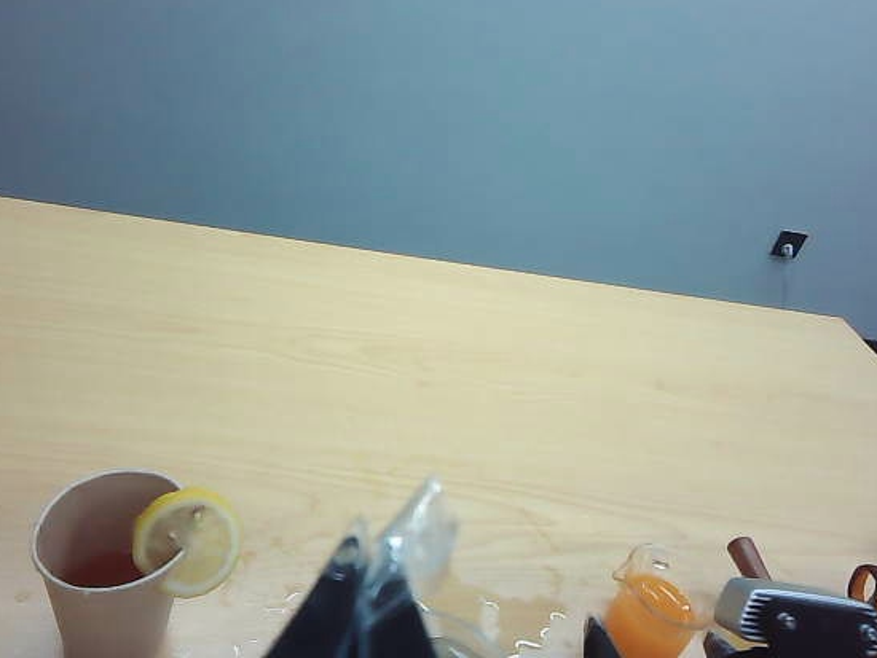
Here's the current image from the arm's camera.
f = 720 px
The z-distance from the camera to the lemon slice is 36.9 cm.
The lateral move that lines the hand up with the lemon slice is 11.6 cm left.
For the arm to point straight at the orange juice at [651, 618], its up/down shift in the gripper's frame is 32.5 cm down.
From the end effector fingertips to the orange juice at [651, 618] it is 42.1 cm.
